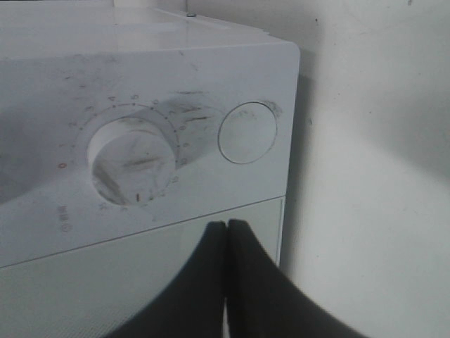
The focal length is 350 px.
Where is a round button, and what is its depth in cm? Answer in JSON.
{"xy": [247, 134], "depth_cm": 18.7}
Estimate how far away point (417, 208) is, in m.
0.15
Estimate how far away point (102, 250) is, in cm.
18.0
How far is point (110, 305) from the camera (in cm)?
19.8
